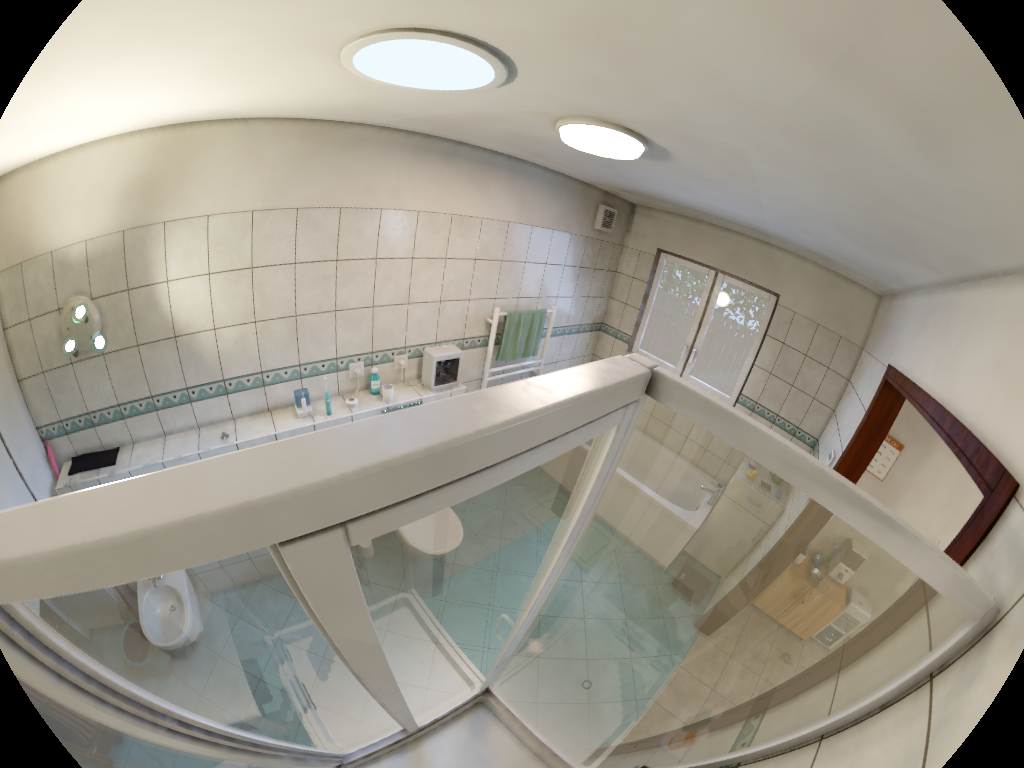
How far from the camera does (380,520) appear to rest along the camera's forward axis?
8.69 inches

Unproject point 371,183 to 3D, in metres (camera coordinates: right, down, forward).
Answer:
(-0.645, -0.920, 1.322)

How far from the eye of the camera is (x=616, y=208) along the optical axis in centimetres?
253.4

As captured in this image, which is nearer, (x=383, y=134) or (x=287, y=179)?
(x=287, y=179)

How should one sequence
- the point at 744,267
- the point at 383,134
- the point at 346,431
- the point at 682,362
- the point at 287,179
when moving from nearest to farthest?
the point at 346,431, the point at 287,179, the point at 383,134, the point at 744,267, the point at 682,362

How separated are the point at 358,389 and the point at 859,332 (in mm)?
3268

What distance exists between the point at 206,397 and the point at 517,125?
1800mm

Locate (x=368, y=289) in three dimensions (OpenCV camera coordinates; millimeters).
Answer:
(-713, -470, 1584)

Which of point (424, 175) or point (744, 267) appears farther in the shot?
point (744, 267)

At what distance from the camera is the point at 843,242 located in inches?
35.50

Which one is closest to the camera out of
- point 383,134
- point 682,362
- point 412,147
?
point 383,134

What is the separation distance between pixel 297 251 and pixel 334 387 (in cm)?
74.9

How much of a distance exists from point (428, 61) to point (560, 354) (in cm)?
255.8

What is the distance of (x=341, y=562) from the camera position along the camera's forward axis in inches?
8.35

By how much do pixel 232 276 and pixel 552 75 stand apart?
4.600 feet

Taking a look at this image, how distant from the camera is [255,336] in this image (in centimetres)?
128.0

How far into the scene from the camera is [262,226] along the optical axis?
1.087 meters

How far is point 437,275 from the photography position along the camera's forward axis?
5.952 feet

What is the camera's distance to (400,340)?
6.083 feet

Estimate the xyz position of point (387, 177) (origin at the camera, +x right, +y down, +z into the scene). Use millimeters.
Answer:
(-582, -965, 1355)

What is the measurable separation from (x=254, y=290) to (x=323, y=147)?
2.257ft

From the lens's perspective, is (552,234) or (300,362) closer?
(300,362)

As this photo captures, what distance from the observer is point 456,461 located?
0.793 ft
